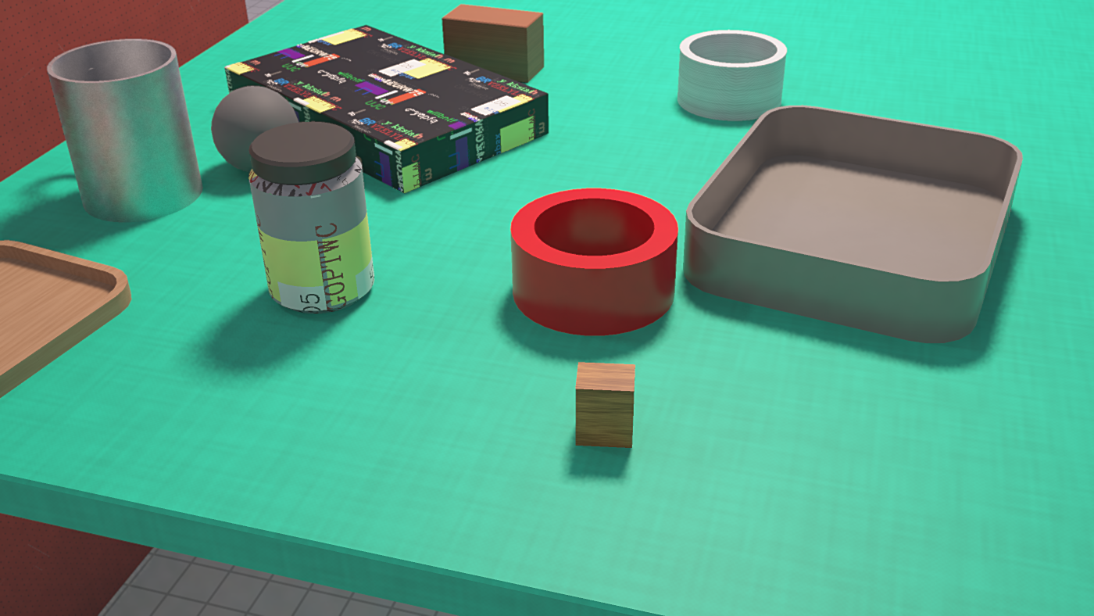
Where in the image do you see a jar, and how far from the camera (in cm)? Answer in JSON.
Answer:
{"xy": [311, 216], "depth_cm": 67.7}

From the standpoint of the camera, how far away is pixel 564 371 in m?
0.664

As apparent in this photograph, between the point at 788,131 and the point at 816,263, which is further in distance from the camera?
the point at 788,131

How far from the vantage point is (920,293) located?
0.666 m

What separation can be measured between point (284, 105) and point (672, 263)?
350 mm

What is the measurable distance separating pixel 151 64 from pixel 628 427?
48.9 centimetres

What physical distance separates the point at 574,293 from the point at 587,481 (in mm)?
138

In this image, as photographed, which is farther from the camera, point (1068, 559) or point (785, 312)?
point (785, 312)

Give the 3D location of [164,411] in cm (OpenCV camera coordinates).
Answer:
(-21.5, 5.8, 63.7)

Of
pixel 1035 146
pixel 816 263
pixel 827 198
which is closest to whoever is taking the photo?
pixel 816 263

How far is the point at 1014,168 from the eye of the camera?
0.782 meters

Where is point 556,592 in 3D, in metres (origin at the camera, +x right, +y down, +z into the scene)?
(0.004, 0.131, 0.519)

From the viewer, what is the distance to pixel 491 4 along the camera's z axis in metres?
1.243

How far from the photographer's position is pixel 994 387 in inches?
25.38

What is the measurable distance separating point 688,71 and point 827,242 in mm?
254

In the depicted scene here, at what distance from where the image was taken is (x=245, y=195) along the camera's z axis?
86.1cm

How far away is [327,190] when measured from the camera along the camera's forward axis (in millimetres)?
673

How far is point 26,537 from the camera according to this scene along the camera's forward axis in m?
1.313
